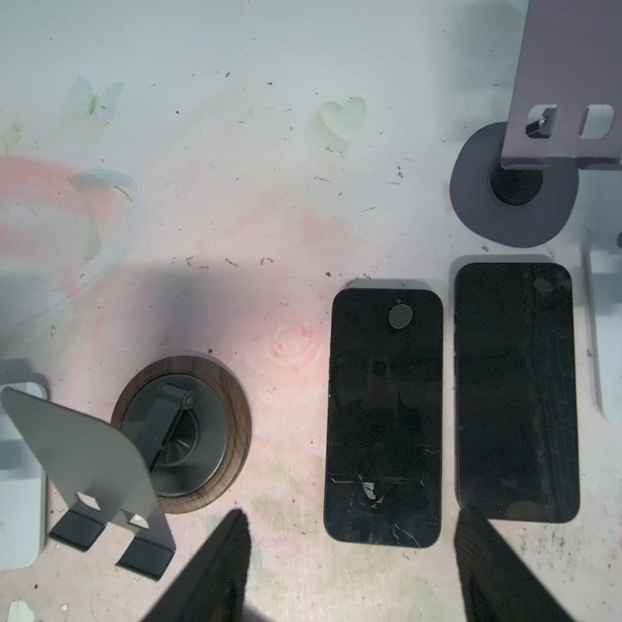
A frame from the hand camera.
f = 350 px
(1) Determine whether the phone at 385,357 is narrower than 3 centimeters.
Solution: nope
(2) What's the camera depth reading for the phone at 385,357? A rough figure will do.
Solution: approximately 23 centimeters
